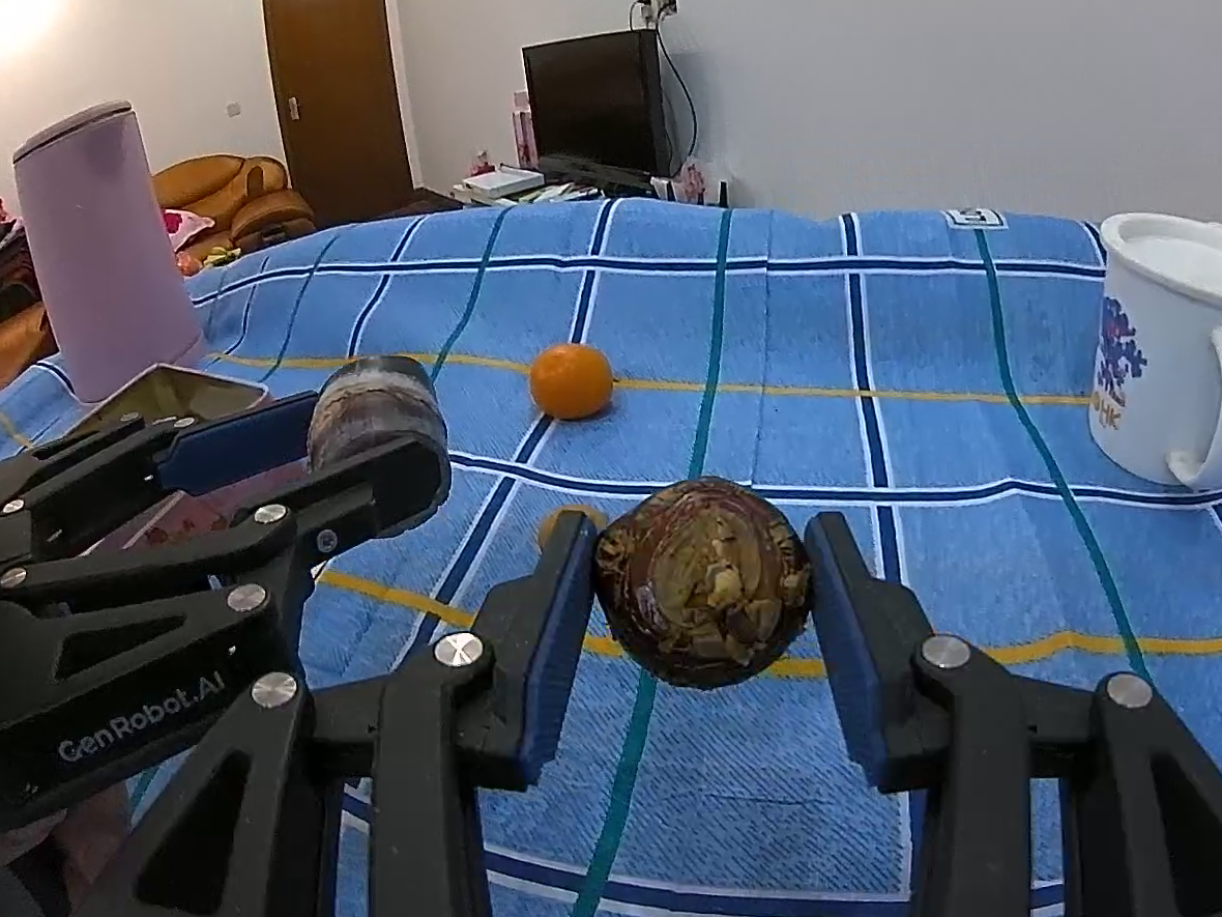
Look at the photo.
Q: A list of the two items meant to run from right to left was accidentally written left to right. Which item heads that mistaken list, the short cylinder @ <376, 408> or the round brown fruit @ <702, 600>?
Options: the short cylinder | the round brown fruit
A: the short cylinder
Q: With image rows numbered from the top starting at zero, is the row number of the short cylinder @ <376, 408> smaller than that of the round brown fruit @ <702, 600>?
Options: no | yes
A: yes
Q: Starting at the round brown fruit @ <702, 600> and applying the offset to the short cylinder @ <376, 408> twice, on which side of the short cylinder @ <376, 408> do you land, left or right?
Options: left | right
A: left
